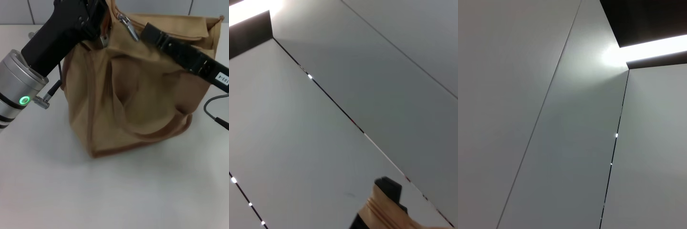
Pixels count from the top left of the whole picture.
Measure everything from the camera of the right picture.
Does the light strip @ (668,45) lie farther from the camera than point (618,148)? Answer yes or no.
Yes.
Can you tell how far point (493,172) is from the camera? (in cm)
48.1 cm.
What distance separates point (581,15) from the light strip @ (668,45)? (in cm)
145.2 cm.
Find the real distance, not the image one, between point (667,198) and point (630,102). (in cm)
39.1 cm.
Say the depth of point (567,133). (in cm)
70.3 cm.
the depth at point (630,102)? (in cm)
107.8 cm.
